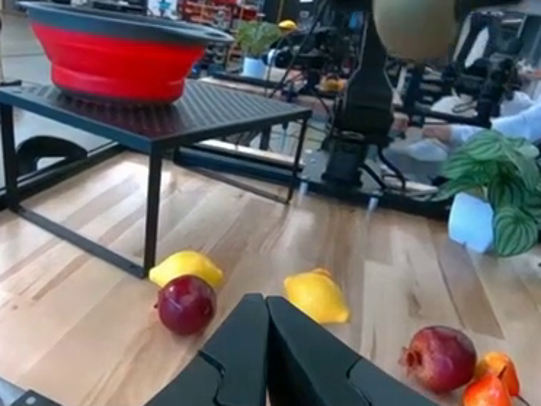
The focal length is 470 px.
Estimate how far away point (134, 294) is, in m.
0.429
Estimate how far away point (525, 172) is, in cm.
55.4
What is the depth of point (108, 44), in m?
0.425
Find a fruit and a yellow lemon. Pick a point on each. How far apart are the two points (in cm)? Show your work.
Fruit: at (439, 354), depth ≈ 35.2 cm
Yellow lemon: at (188, 262), depth ≈ 42.5 cm
Gap across the image ≈ 20.4 cm
Depth gap = 42.5 - 35.2 = 7.3 cm
Distance = √(gap across the image² + depth gap²) = √(20.4² + 7.3²) = 21.7 cm
